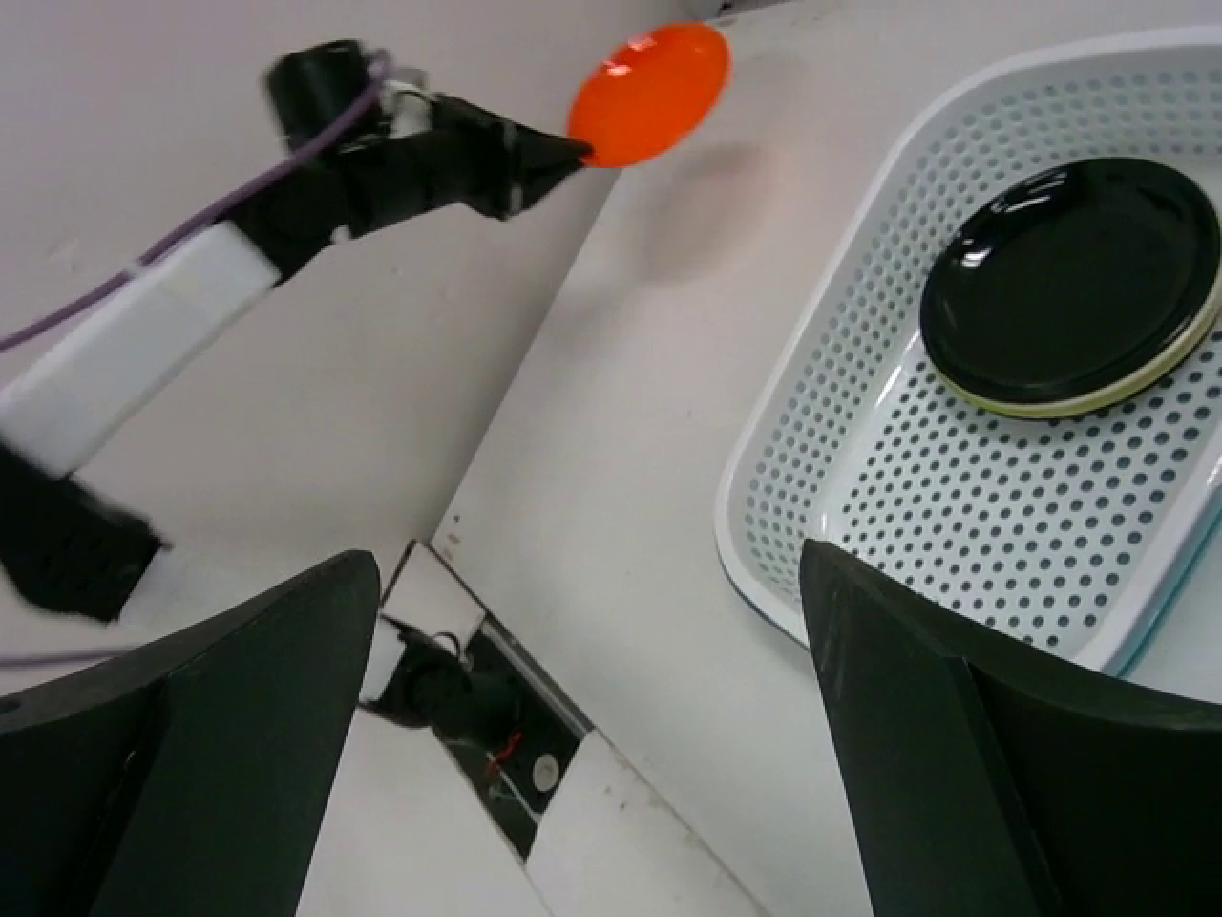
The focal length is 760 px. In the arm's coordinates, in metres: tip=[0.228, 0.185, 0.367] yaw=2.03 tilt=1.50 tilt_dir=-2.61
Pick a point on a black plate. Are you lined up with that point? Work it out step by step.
Black plate: pixel (1079, 276)
Where the gripper would land if lowered vertically: (1102, 791)
Error right in the image ≈ 0.087 m (measured parallel to the ground, though from here the point appears left of the landing spot)
Error up in the image ≈ 0.242 m
Image right, in the arm's axes = (cos(yaw), sin(yaw)) = (cos(2.03), sin(2.03)) = (-0.443, 0.896)
Image up, in the arm's axes = (-sin(yaw), cos(yaw)) = (-0.896, -0.443)
Move = error right × image right + error up × image up = 0.087 × (-0.443, 0.896) + 0.242 × (-0.896, -0.443) = (-0.255, -0.029) m
Target = tip + move = (0.228, 0.185) + (-0.255, -0.029) = (-0.027, 0.156) m
Length of the move = √((-0.255)² + (-0.029)²) = 0.257 m
Lined up (within 0.02 m)? 0.257 ≥ 0.02, so no
